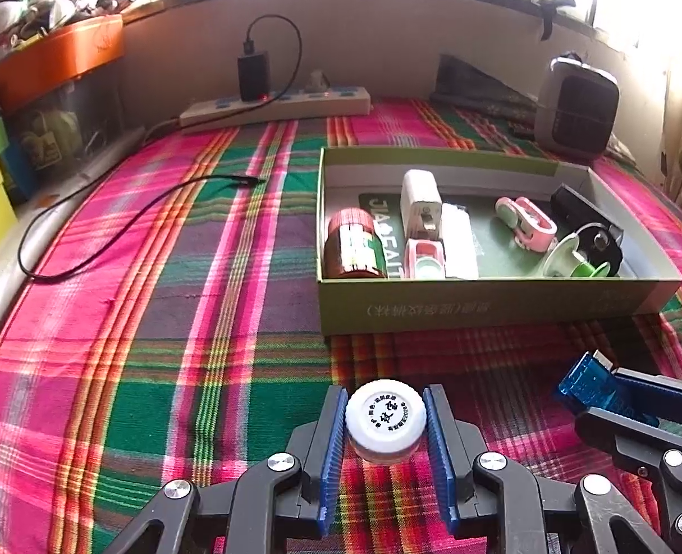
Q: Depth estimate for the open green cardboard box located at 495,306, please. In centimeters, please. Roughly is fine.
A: 15
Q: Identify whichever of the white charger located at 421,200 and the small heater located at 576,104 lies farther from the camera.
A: small heater
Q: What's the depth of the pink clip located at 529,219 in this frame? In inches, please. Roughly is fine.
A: 8
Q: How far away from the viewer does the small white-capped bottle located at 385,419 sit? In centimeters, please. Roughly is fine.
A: 10
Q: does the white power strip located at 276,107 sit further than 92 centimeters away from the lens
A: no
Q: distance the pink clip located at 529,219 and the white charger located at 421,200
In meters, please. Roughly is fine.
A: 0.08
